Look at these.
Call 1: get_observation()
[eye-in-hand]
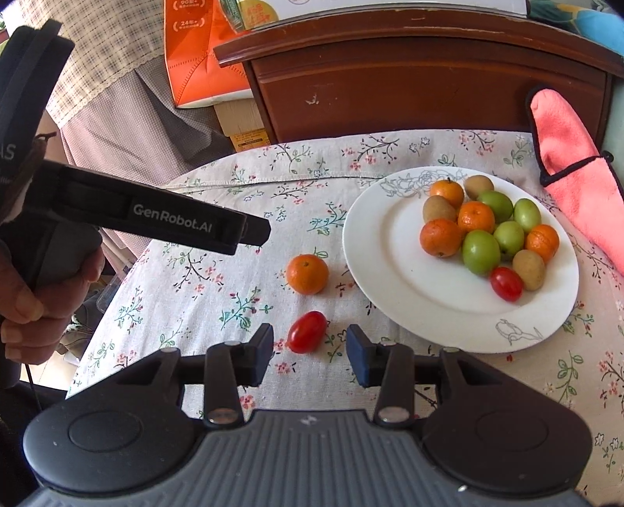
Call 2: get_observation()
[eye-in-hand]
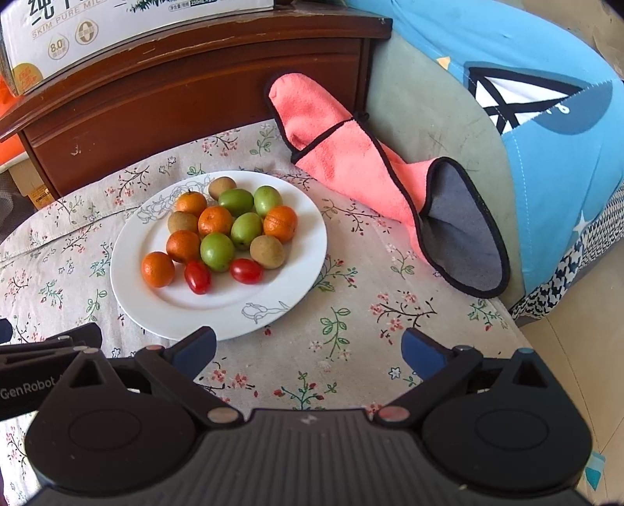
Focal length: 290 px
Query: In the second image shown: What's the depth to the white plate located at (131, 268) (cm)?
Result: Its depth is about 23.0 centimetres.
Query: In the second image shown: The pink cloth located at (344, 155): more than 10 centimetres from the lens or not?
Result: yes
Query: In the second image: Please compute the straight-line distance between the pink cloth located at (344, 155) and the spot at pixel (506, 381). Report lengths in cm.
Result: Around 29.5 centimetres, point to point.
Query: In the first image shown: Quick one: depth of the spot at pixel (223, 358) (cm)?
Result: It's 8.4 centimetres away.
